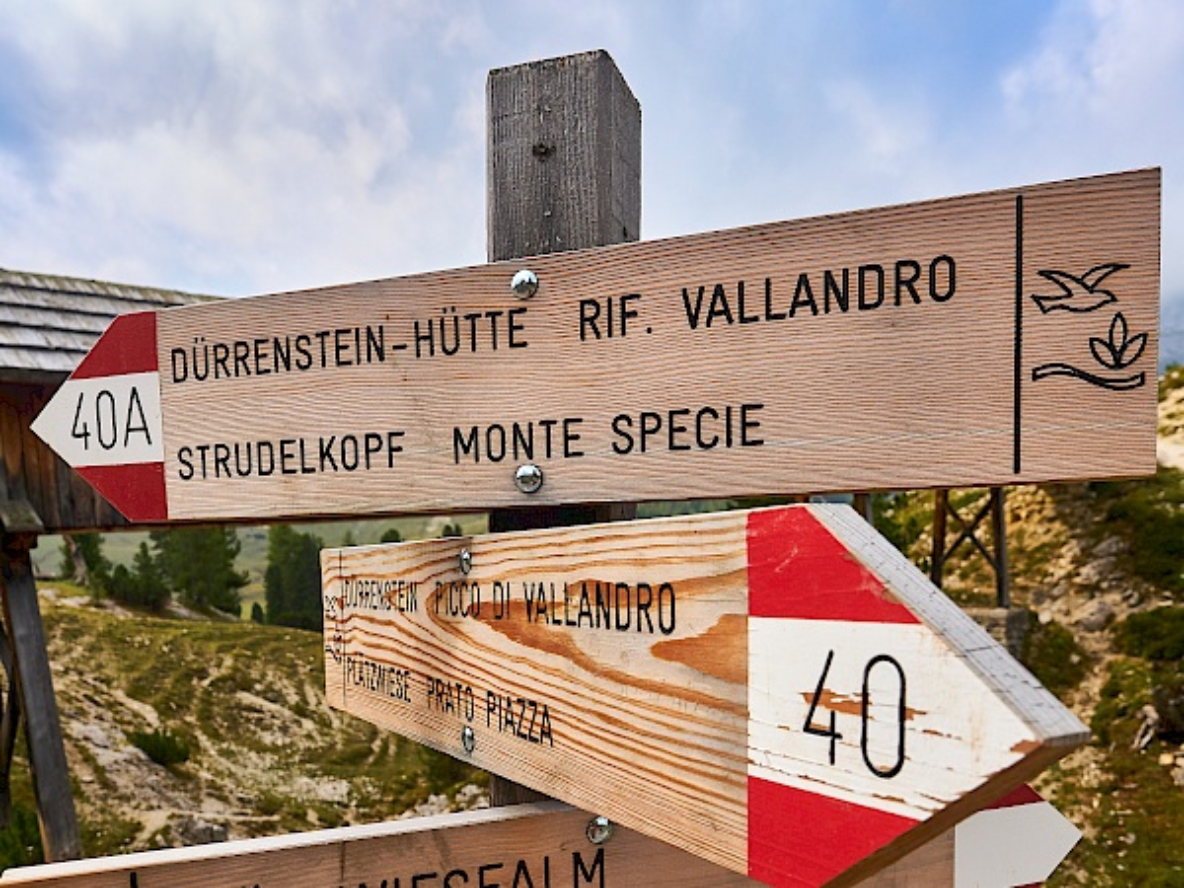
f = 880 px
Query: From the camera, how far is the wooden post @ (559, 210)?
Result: ~598 mm.
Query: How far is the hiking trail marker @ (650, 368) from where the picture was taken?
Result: ~501 mm.
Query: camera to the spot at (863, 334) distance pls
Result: ~462 mm.
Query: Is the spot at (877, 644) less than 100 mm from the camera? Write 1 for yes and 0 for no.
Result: 0
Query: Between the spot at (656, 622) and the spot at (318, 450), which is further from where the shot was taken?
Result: The spot at (318, 450).
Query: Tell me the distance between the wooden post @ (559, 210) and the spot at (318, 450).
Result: ~227 mm.
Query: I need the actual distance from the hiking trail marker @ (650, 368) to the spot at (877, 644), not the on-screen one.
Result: ~203 mm.
